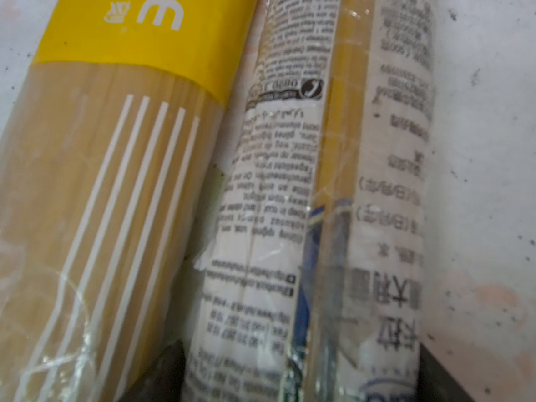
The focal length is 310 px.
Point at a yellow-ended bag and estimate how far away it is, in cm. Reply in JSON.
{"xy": [91, 178], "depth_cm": 9.1}
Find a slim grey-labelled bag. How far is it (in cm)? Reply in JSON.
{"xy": [328, 178], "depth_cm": 8.1}
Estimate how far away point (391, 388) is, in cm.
6.9
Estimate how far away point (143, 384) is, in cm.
7.3
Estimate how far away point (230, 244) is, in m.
0.08
